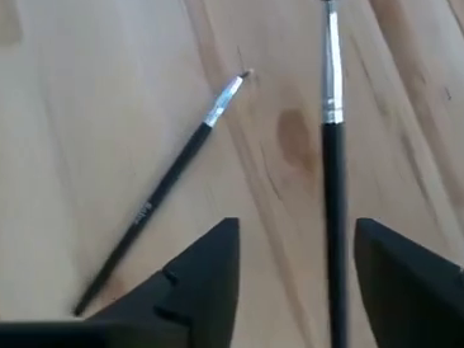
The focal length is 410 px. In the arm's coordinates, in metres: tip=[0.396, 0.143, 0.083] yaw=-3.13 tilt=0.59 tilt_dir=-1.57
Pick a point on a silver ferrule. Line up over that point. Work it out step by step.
Silver ferrule: at (222, 103)
Spot straight below the gripper: (286, 244)
Gap right in the picture ≈ -0.032 m
Gap up in the picture ≈ 0.069 m
Picture right, in the arm's axes = (cos(yaw), sin(yaw)) = (cos(-3.13), sin(-3.13)) = (-1.000, -0.012)
Picture up, in the arm's axes = (-sin(yaw), cos(yaw)) = (0.012, -1.000)
Move = gap right × picture right + gap up × picture up = -0.032 × (-1.000, -0.012) + 0.069 × (0.012, -1.000) = (0.033, -0.069) m
Target = tip + move = (0.396, 0.143) + (0.033, -0.069) = (0.429, 0.074) m
Length of the move = √(0.033² + (-0.069)²) = 0.076 m
Lined up to begin with (within 0.02 m)? 0.076 ≥ 0.02, so no
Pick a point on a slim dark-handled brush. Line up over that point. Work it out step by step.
Slim dark-handled brush: at (197, 141)
Spot straight below the gripper: (286, 244)
Gap right in the picture ≈ -0.044 m
Gap up in the picture ≈ 0.050 m
Picture right, in the arm's axes = (cos(yaw), sin(yaw)) = (cos(-3.13), sin(-3.13)) = (-1.000, -0.012)
Picture up, in the arm's axes = (-sin(yaw), cos(yaw)) = (0.012, -1.000)
Move = gap right × picture right + gap up × picture up = -0.044 × (-1.000, -0.012) + 0.050 × (0.012, -1.000) = (0.045, -0.049) m
Target = tip + move = (0.396, 0.143) + (0.045, -0.049) = (0.441, 0.094) m
Length of the move = √(0.045² + (-0.049)²) = 0.067 m
Lined up to begin with (within 0.02 m)? 0.067 ≥ 0.02, so no
